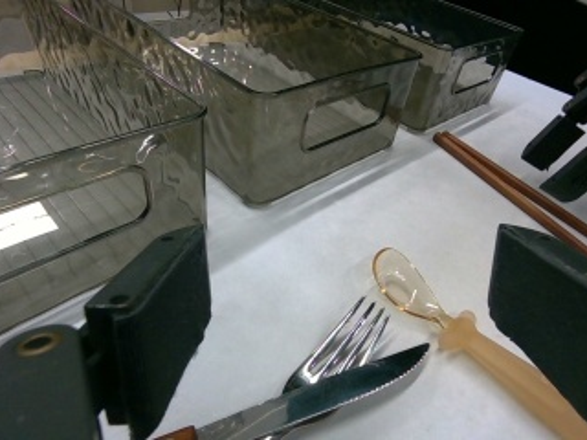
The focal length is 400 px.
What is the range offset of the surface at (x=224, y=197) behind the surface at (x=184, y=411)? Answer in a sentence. Compared with the surface at (x=184, y=411), the surface at (x=224, y=197) is farther from the lens by 9.9 centimetres.
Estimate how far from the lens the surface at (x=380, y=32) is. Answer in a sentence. From the viewpoint of this photo, the surface at (x=380, y=32) is 33.5 centimetres away.
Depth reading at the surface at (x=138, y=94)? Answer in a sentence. The distance between the lens and the surface at (x=138, y=94) is 23.3 centimetres.
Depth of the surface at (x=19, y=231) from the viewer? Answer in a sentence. Seen from the camera, the surface at (x=19, y=231) lies at a depth of 15.3 centimetres.
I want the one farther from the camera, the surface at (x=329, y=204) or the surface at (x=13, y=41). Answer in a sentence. Of the pair the surface at (x=329, y=204) and the surface at (x=13, y=41), the one farther out is the surface at (x=13, y=41).
